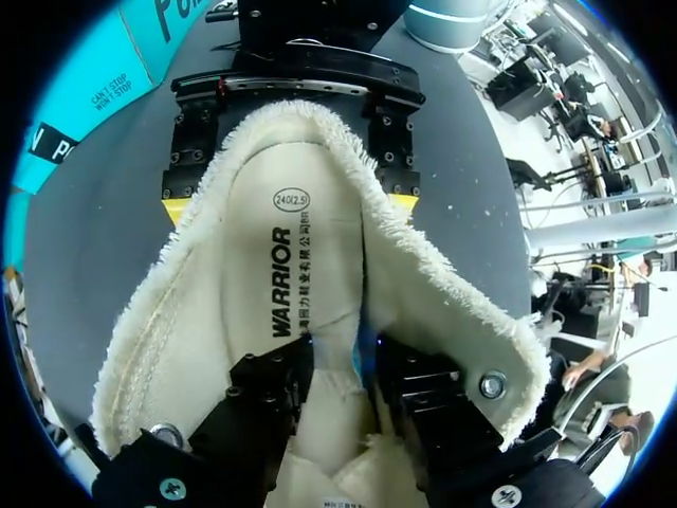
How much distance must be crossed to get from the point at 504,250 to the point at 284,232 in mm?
186

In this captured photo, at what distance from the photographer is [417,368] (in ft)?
0.25

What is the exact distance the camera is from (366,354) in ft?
0.35

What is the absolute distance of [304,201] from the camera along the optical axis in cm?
9.9

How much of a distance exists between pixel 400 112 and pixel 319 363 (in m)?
0.14

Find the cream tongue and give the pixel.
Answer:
(323, 398)

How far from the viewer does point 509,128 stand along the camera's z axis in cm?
133.9

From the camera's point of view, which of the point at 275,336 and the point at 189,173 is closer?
the point at 189,173

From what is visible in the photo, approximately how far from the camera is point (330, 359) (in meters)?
0.10

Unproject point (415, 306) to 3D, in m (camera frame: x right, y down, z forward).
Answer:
(0.028, 0.018, 0.084)

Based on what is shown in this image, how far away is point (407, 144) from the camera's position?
0.340 ft

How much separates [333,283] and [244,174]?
67 millimetres

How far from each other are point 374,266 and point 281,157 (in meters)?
0.07

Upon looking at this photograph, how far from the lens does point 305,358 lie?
0.297ft

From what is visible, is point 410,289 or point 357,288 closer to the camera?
point 410,289

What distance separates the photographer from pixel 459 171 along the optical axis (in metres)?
0.16

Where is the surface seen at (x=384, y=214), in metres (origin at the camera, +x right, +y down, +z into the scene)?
(0.015, -0.017, 0.081)

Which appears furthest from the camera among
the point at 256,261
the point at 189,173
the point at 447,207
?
the point at 447,207
